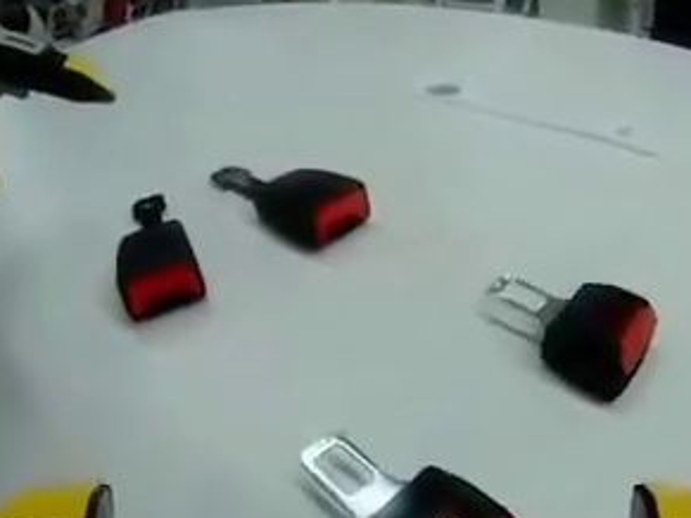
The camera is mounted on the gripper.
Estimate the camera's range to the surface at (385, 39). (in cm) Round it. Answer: Around 83 cm.
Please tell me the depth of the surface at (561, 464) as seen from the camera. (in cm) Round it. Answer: Looks like 19 cm.
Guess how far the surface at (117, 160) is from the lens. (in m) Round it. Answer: I'd say 0.53 m.
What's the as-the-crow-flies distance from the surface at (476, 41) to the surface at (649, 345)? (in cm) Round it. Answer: Roughly 69 cm in a straight line.
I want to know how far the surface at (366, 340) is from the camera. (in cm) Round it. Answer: Close to 26 cm.
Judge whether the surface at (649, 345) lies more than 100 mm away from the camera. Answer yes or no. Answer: yes
